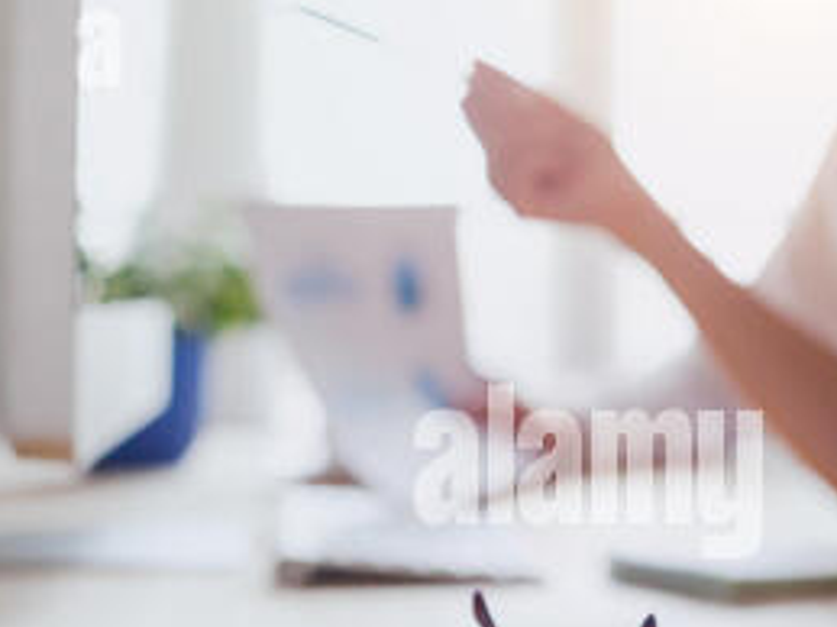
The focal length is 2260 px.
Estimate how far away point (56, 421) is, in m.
1.21
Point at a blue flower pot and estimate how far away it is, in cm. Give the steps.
Location: (176, 415)
Endpoints: (134, 470), (205, 337)
Size in pixels = √((205 - 134)² + (470 - 337)²) = 151 px
Physical size ≈ 13.1 cm
Distance from the camera = focal length · physical size / size in pixels = 2260 · 13.1 / 151 = 196.1 cm
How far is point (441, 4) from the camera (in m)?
0.99
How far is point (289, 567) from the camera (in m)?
1.31
